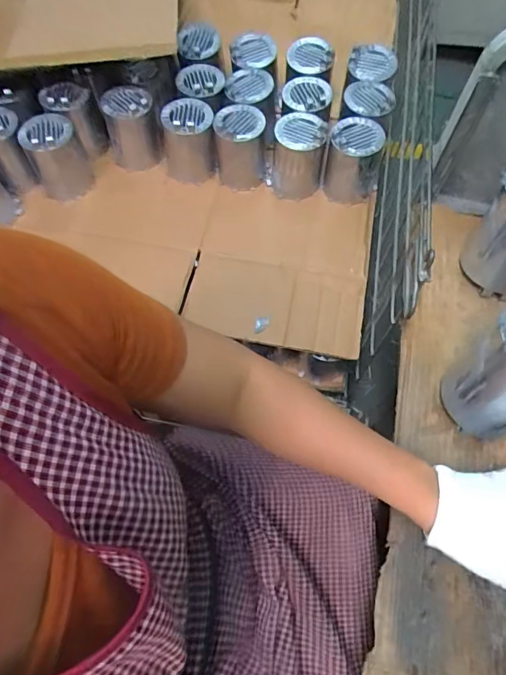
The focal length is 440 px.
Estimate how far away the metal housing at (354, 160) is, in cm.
76.9
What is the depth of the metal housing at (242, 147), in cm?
79.7
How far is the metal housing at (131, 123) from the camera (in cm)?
79.6
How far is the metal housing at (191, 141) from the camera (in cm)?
80.3
